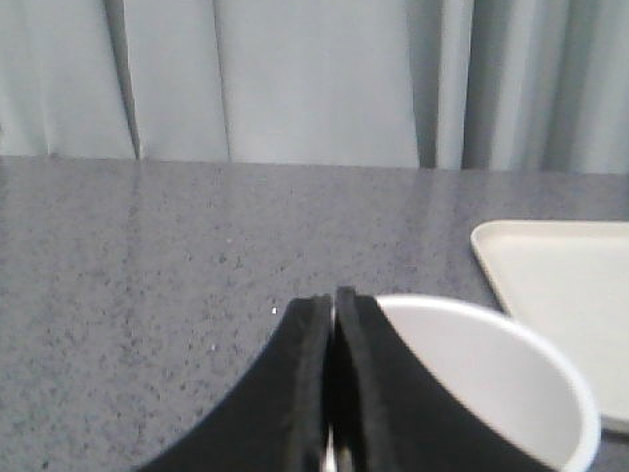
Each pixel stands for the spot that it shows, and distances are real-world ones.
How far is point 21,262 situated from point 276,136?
0.265 metres

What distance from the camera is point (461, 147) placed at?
0.632 m

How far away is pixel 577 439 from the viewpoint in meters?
0.183

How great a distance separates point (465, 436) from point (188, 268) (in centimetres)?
37.4

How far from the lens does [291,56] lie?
0.583m

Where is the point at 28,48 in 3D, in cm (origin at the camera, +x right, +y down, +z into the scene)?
(-25.0, -16.4, 57.7)

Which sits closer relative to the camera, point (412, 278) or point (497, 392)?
point (497, 392)

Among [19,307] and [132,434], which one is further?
[19,307]

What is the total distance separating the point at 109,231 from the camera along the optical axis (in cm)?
47.9

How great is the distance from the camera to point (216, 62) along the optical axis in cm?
58.1

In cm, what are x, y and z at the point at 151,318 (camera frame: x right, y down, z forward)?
(-9.1, 4.6, 37.6)

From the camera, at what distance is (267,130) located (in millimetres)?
615

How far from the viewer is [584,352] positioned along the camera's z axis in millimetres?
358

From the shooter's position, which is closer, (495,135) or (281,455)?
(281,455)

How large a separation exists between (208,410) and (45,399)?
7.5 centimetres

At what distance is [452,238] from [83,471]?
11.87 inches

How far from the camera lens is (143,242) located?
46.2 cm

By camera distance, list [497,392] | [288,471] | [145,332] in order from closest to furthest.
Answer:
[288,471]
[497,392]
[145,332]

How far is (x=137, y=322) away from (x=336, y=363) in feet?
0.953

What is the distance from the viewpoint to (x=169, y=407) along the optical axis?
0.310m

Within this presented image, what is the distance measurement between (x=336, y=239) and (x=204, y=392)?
7.32 inches

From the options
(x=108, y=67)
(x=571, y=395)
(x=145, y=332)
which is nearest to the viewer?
(x=571, y=395)

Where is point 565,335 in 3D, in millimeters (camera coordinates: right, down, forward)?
(141, 55, 372)
